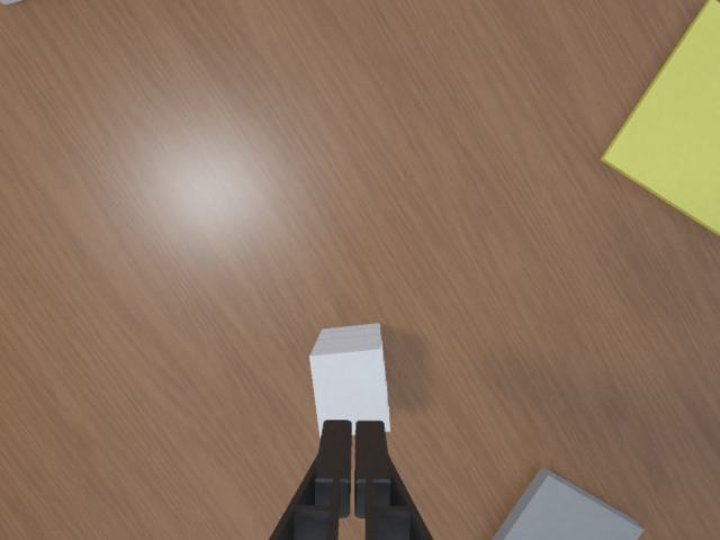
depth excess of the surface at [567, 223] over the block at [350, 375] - 0.039 m.
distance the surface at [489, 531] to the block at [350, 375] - 0.151 m.
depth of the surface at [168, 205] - 0.251 m.
